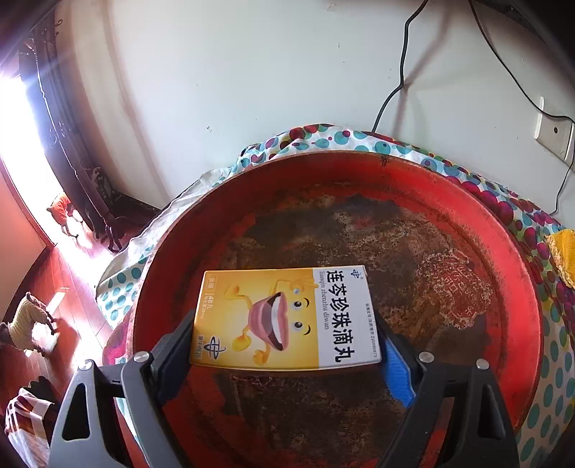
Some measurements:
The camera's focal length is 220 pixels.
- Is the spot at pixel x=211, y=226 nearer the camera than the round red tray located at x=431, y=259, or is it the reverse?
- the round red tray located at x=431, y=259
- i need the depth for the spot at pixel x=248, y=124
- 46.6 centimeters
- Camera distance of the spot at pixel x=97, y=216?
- 134.6 centimeters
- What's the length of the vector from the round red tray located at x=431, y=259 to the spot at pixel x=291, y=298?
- 14.7 centimeters
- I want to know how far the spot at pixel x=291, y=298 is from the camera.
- 10.0 centimeters
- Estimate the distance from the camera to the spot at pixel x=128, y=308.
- 34.0 centimeters
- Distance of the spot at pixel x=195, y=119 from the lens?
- 53.1 centimeters
